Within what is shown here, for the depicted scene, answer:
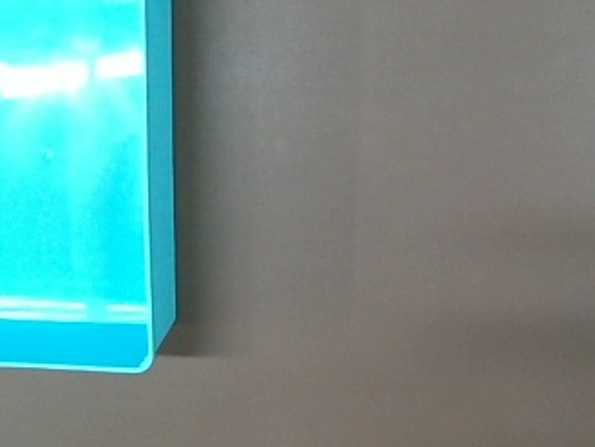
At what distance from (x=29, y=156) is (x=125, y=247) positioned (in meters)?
0.112

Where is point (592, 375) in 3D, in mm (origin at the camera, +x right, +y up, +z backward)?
(272, -140, -616)

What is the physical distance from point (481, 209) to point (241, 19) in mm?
262

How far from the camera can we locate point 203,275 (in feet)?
2.105

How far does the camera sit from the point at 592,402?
61.9 centimetres

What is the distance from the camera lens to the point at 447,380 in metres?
0.630

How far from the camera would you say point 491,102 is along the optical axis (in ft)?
1.958

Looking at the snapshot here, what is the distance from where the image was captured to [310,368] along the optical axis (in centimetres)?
64.2

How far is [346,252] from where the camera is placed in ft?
2.052

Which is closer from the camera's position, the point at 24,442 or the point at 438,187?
the point at 438,187

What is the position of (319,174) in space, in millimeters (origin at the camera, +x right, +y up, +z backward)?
(20, 42, -620)

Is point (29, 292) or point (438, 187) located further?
point (29, 292)

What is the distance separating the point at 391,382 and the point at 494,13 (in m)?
0.337

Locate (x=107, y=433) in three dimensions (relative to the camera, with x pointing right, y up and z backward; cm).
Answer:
(-17.8, -19.9, -67.1)

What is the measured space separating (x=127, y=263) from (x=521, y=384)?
375 millimetres

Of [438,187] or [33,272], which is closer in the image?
[438,187]

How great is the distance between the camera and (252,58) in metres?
0.614

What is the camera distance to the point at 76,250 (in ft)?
2.118

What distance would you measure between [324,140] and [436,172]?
0.102 meters

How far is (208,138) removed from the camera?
24.66 inches

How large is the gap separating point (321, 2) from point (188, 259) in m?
0.250
